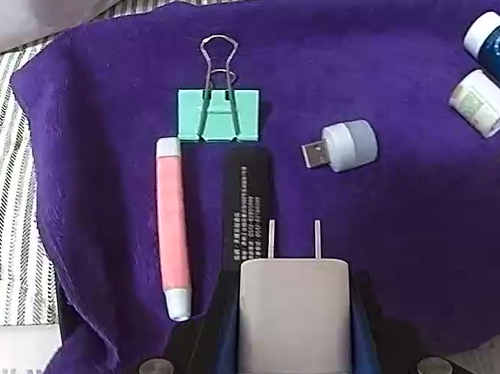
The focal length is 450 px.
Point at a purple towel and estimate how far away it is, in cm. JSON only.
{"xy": [461, 250], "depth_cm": 21.4}
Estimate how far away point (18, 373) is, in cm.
15.4
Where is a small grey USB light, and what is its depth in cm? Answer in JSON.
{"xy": [346, 144], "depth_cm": 21.6}
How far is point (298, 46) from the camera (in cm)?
27.5
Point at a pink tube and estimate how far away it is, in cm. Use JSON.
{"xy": [170, 193], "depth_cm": 19.6}
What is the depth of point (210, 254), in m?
0.20
